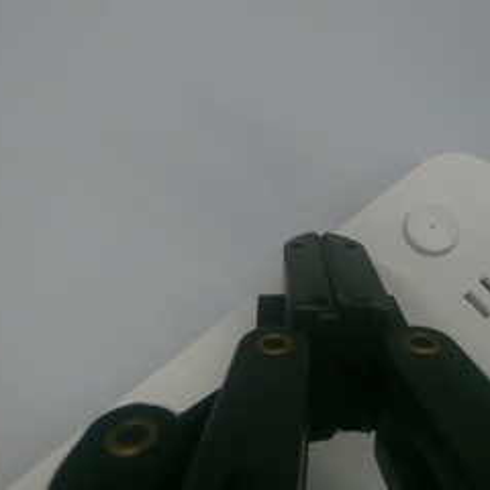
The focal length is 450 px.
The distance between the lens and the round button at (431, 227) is 11.9 centimeters.
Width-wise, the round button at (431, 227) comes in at 1.4 centimeters.
